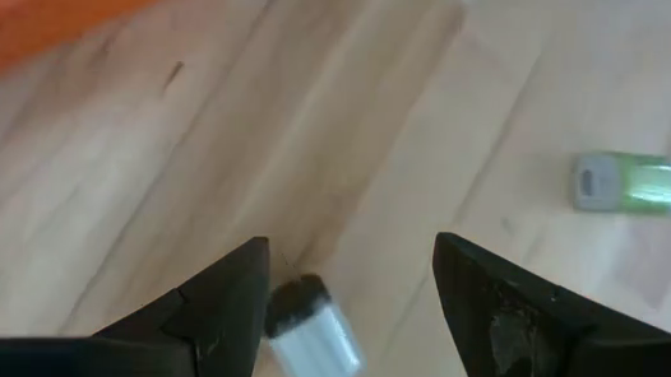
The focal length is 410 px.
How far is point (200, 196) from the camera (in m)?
0.17
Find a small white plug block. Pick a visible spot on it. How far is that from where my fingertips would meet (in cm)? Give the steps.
Where the fingertips would meet: at (357, 254), depth ≈ 11.0 cm
Small white plug block: at (310, 333), depth ≈ 14.4 cm
Forward = object depth − fingertip depth = 14.4 − 11.0 = 3.4 cm
Right of the fingertips ≈ -1.3 cm
Down from the fingertips ≈ 3.4 cm
Total distance = √(forward² + right² + down²) = √(3.4² + (-1.3)² + 3.4²) = 5.0 cm
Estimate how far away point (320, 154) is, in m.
0.18
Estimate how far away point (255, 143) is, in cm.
17.0
